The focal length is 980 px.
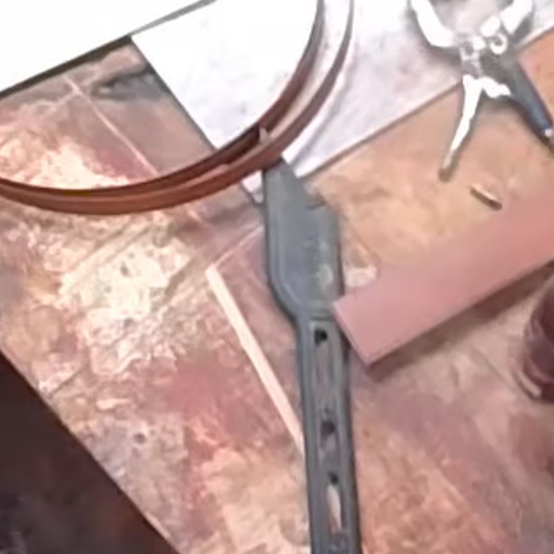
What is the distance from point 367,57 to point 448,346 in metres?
0.246

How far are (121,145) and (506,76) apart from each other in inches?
11.70

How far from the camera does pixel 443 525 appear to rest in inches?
24.94

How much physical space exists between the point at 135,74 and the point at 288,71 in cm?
12.2

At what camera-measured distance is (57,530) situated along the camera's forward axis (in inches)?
57.14

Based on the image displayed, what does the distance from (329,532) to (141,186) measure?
0.984 feet

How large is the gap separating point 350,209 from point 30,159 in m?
0.246

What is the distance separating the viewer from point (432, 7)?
794 millimetres

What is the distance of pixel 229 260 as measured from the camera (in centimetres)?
72.9

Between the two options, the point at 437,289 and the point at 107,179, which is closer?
the point at 437,289

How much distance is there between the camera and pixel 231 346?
701 mm

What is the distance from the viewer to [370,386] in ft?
2.223

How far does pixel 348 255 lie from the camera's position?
2.389ft

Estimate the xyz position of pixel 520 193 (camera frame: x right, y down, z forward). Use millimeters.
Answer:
(181, -60, 734)

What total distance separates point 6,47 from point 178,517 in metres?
0.400

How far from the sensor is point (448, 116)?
769 mm

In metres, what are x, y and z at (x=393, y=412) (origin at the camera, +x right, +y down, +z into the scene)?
(0.081, 0.093, 0.670)

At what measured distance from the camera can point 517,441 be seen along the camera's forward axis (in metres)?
0.654

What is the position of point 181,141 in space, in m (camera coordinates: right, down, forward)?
(-0.071, -0.099, 0.773)
